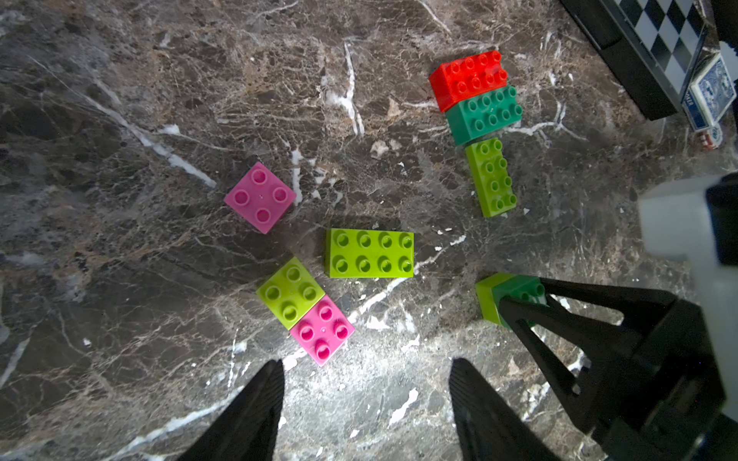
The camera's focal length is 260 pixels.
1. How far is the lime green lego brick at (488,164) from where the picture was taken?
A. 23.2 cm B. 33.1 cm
A. 23.2 cm
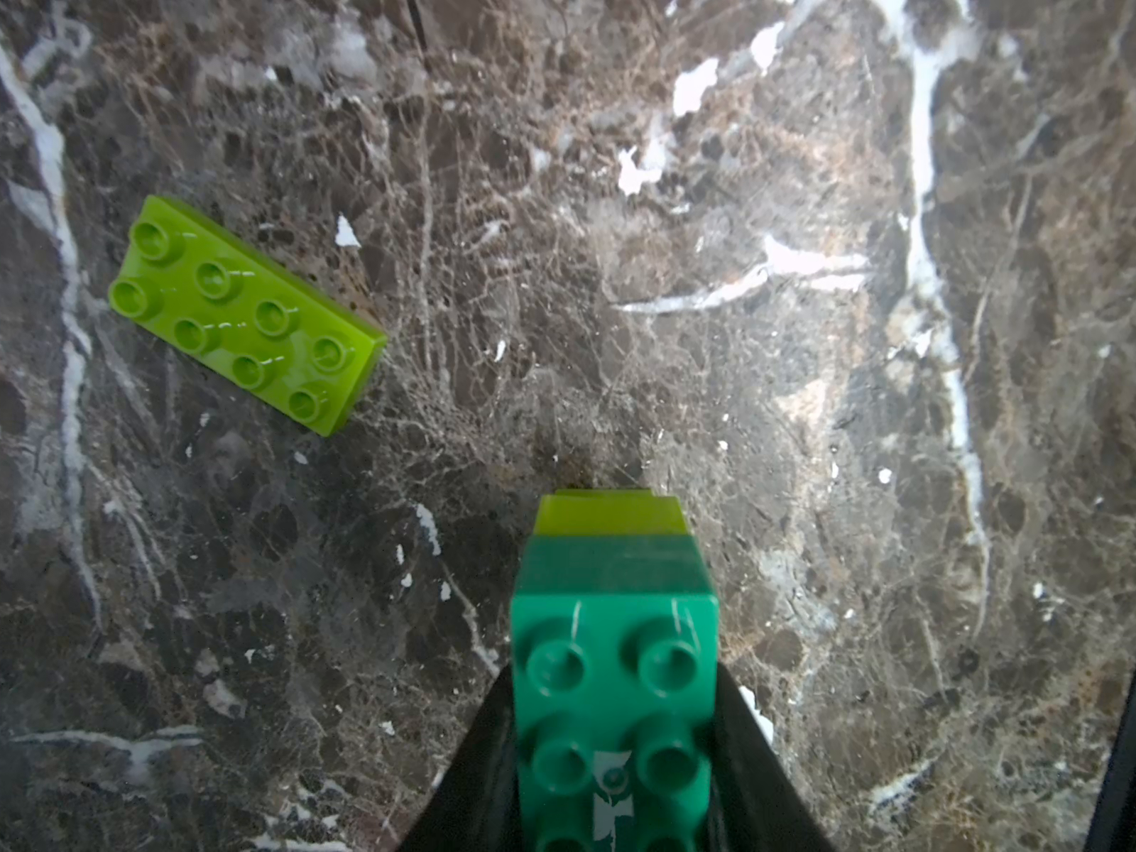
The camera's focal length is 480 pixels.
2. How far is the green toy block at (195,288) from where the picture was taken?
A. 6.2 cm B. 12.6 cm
B. 12.6 cm
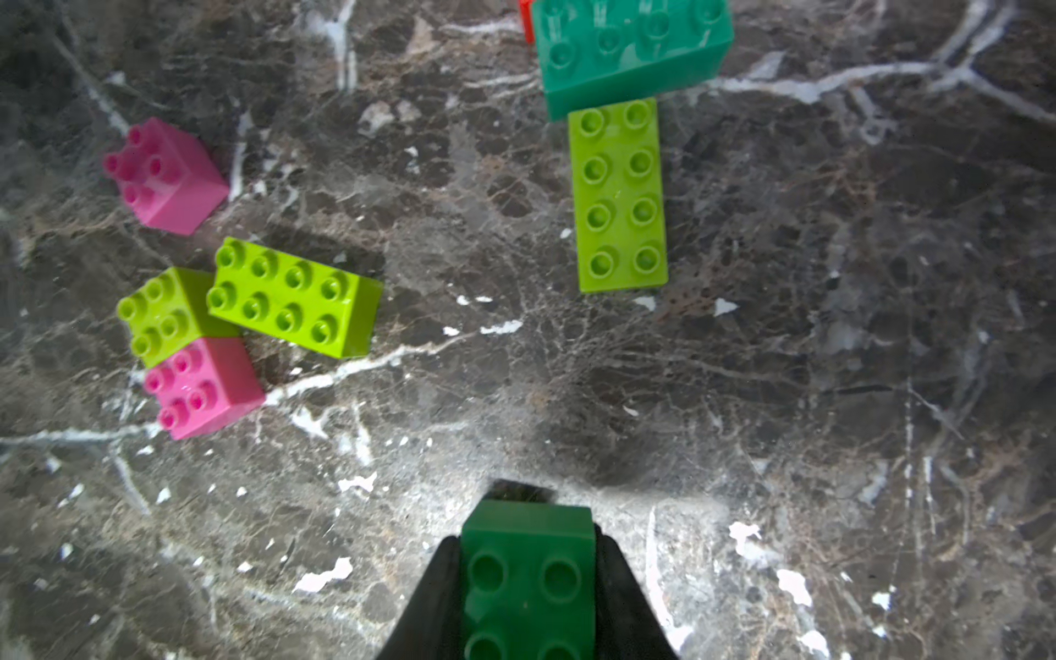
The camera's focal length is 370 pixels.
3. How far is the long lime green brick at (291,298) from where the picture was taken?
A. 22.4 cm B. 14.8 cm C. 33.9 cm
B. 14.8 cm
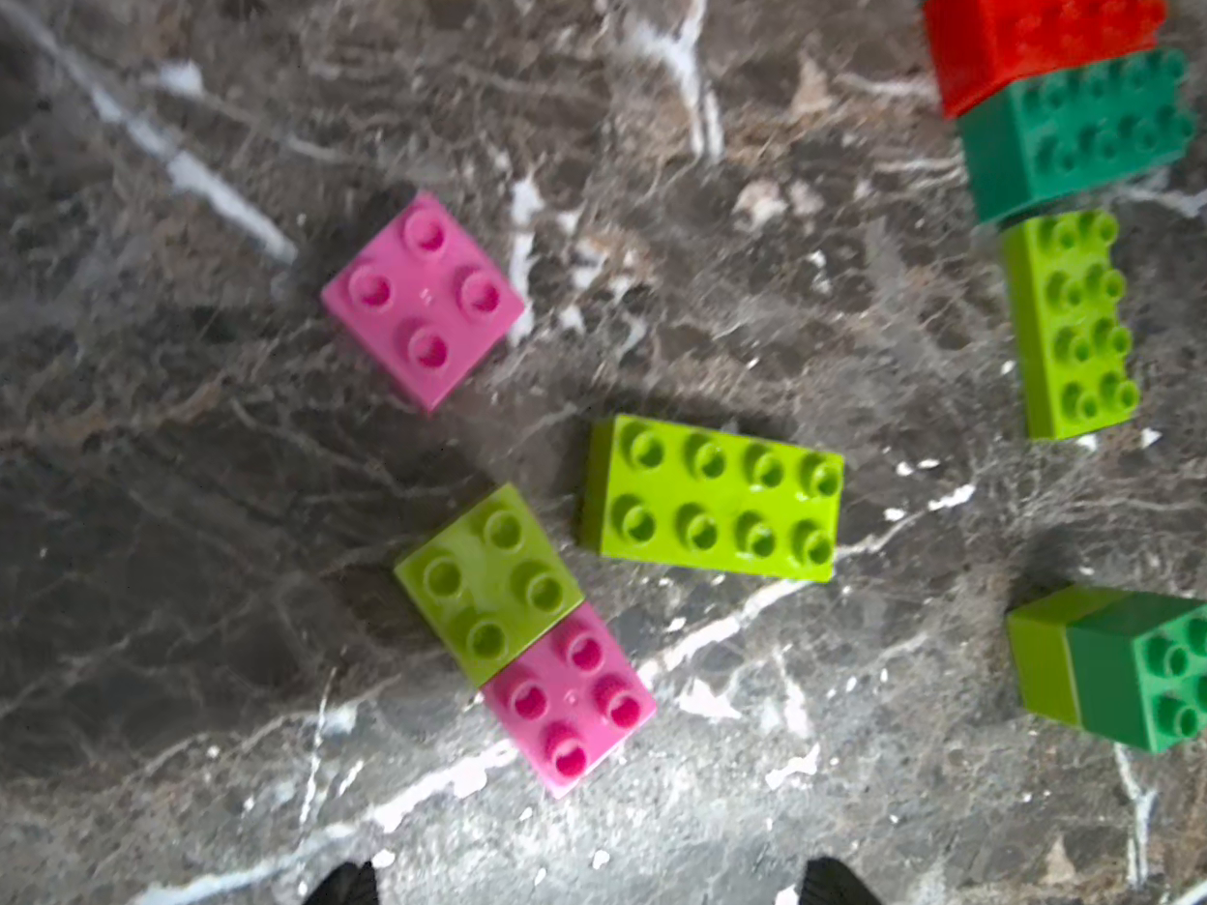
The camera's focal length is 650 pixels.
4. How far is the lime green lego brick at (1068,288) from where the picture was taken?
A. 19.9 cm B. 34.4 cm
A. 19.9 cm
